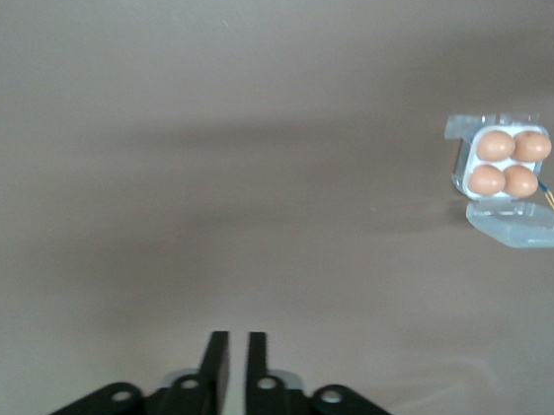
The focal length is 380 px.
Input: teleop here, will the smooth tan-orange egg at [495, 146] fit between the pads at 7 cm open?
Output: yes
